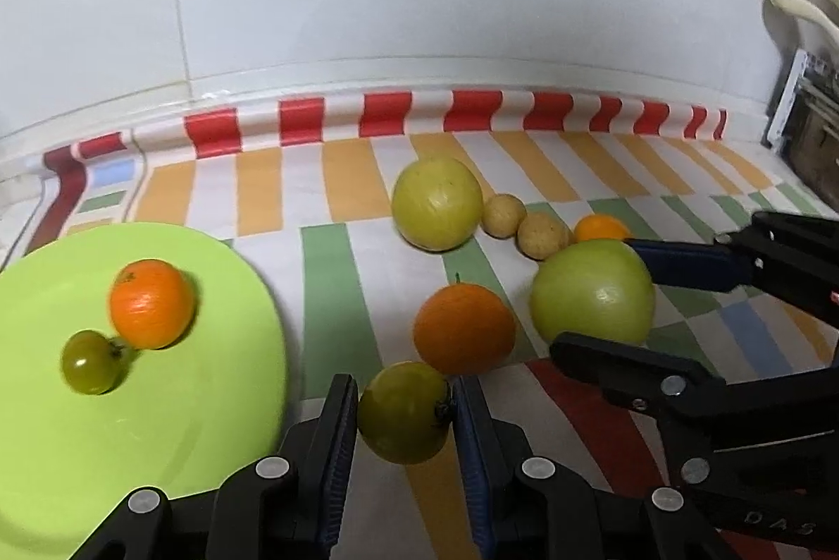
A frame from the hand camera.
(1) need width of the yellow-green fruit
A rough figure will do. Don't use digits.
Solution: Fifty millimetres
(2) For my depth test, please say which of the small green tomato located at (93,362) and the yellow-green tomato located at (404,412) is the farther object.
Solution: The small green tomato
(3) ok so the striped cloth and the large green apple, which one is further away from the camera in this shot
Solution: The striped cloth
